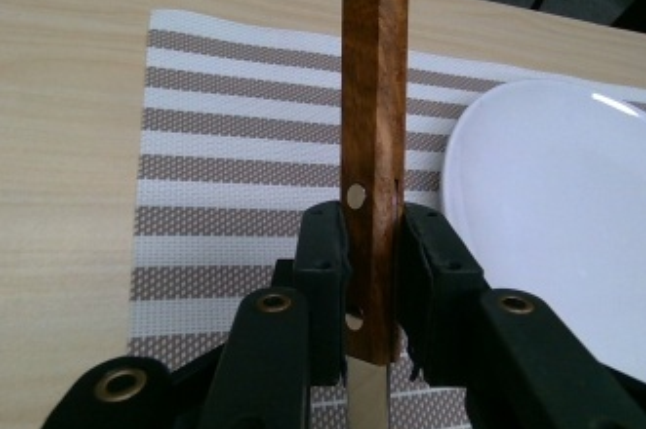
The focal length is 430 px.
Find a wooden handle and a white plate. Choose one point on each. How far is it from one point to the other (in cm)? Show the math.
Wooden handle: pixel (373, 10), depth ~ 8.8 cm
White plate: pixel (598, 217), depth ~ 20.6 cm
Gap across the image ~ 12.7 cm
Depth gap = 20.6 - 8.8 = 11.8 cm
Straight-line distance = sqrt(gap across the image**2 + depth gap**2) = sqrt(12.7**2 + 11.8**2) = 17.3 cm
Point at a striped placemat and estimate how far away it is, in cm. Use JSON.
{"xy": [239, 143], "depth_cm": 17.2}
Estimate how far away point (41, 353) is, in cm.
11.8
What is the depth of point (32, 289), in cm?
12.5
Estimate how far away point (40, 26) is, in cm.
17.3
